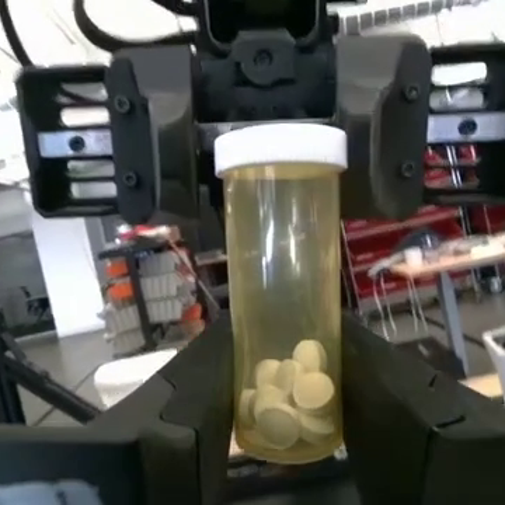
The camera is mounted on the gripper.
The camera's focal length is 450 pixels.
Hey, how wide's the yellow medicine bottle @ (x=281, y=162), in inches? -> 0.9
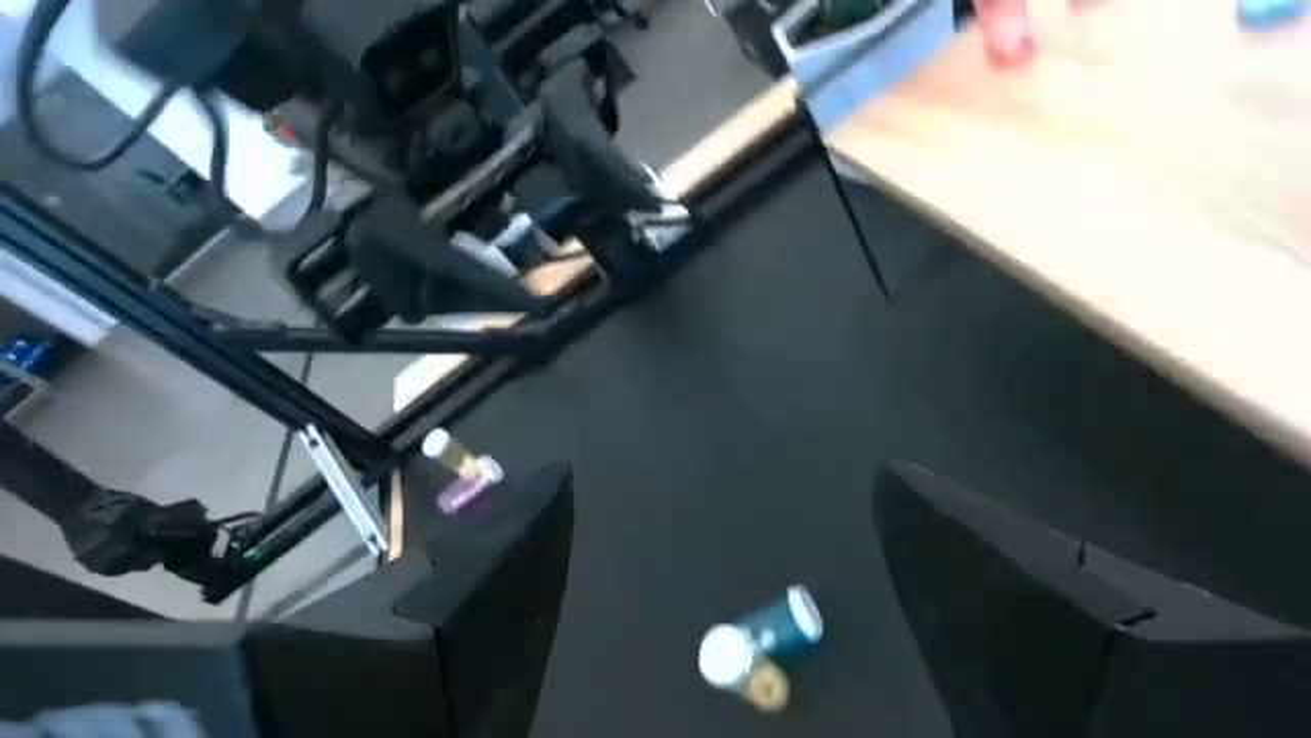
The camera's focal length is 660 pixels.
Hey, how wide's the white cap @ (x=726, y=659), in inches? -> 1.1
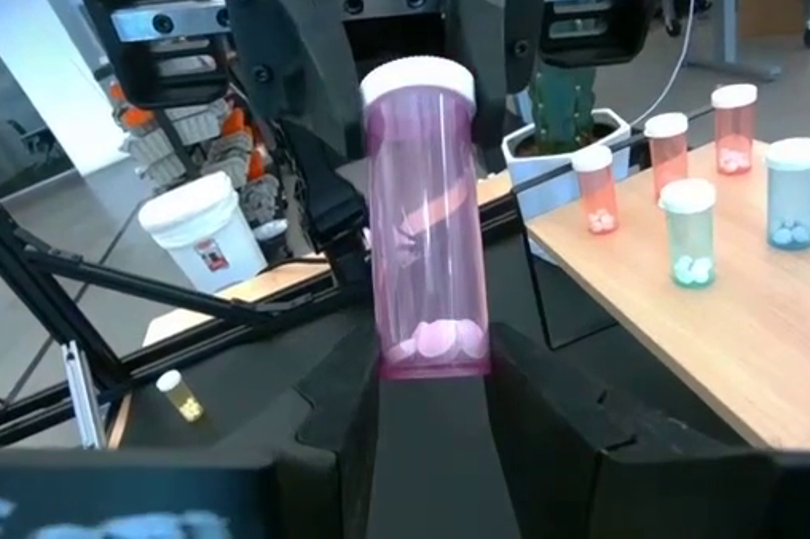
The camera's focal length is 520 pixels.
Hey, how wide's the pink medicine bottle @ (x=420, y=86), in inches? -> 0.9
